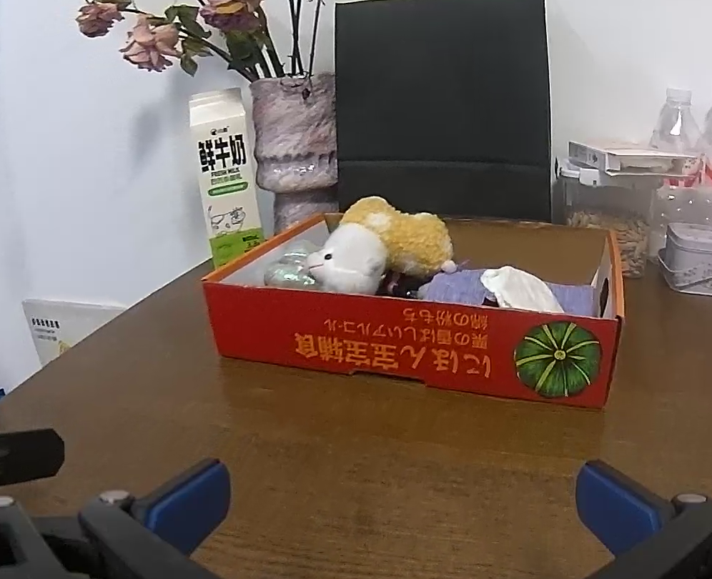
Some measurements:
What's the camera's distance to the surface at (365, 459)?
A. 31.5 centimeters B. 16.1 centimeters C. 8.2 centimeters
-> A. 31.5 centimeters
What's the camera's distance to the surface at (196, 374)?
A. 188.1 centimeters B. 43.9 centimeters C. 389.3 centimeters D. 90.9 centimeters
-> B. 43.9 centimeters
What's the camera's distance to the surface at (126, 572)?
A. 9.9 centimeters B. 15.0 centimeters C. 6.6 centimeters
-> C. 6.6 centimeters
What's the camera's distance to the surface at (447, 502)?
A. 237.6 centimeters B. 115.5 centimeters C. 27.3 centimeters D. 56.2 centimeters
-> C. 27.3 centimeters
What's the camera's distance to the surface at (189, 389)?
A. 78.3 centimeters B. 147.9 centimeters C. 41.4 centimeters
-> C. 41.4 centimeters
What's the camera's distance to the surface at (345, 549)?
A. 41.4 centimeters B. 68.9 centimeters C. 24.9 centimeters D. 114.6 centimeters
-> C. 24.9 centimeters
